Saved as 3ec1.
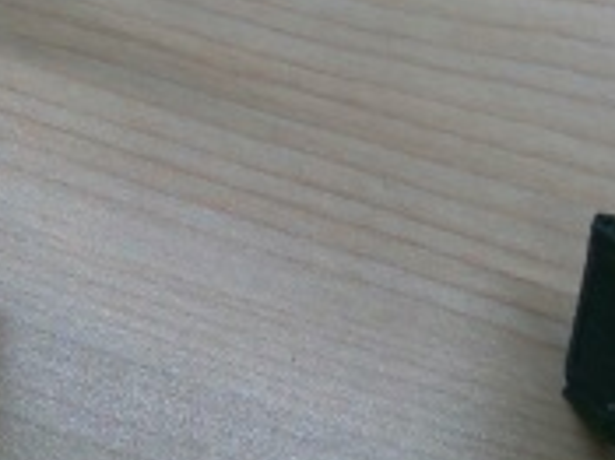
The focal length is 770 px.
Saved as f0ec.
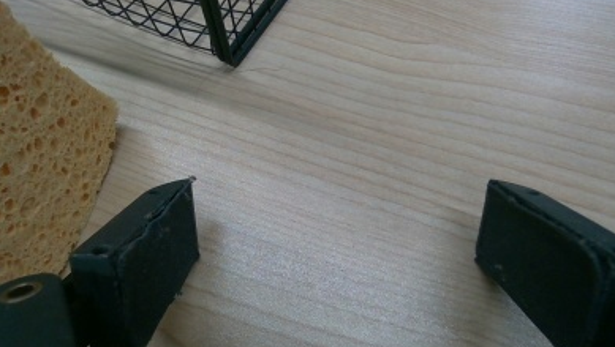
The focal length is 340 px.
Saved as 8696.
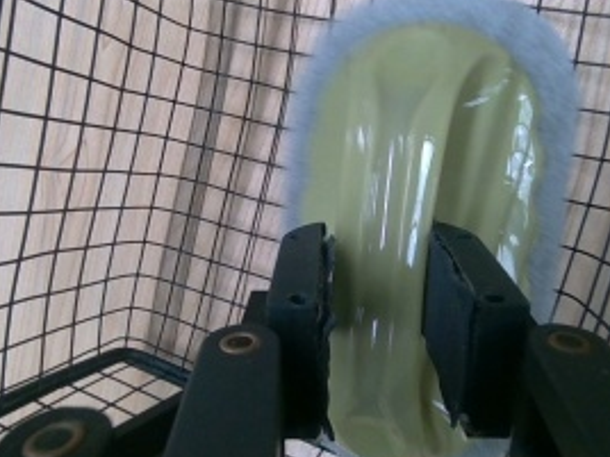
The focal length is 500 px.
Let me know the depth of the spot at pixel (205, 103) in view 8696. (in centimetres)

18.3

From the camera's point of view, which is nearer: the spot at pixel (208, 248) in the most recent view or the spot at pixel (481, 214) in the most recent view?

spot at pixel (481, 214) in the most recent view

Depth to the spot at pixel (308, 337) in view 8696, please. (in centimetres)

7.5

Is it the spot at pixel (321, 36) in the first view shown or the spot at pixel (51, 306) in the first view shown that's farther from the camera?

spot at pixel (321, 36) in the first view shown

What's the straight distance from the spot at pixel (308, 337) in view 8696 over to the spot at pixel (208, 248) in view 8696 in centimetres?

11.5

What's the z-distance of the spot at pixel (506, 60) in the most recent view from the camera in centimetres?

9.9

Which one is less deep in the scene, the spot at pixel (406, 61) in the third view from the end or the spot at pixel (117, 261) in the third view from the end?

spot at pixel (117, 261) in the third view from the end

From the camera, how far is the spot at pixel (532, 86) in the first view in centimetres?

12.8

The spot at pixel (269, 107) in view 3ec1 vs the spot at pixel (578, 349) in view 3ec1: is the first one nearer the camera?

no

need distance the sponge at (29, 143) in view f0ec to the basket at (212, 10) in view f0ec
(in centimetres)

6.5

